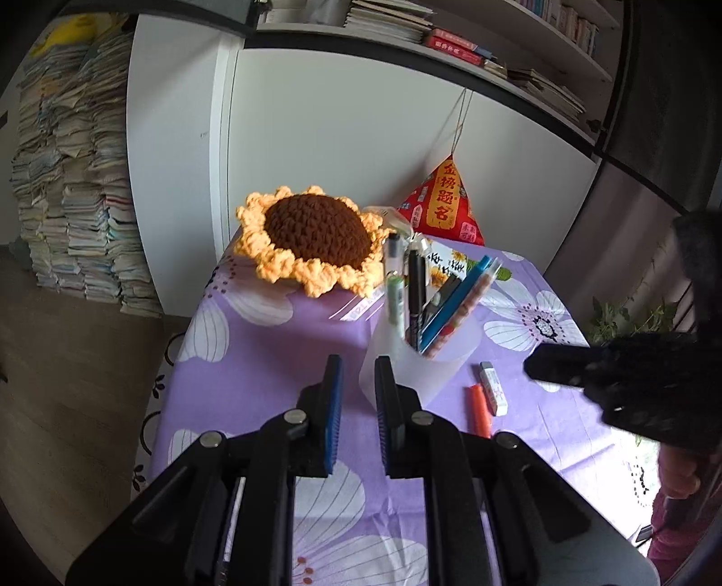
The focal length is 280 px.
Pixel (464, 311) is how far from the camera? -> about 8 inches
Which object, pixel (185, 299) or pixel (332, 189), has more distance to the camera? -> pixel (185, 299)
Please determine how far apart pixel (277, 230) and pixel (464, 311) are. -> about 8 inches
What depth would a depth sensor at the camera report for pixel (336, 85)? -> about 18 inches
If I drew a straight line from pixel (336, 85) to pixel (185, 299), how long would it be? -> about 28 inches
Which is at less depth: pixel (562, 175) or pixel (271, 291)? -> pixel (271, 291)
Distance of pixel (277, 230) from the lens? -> about 12 inches
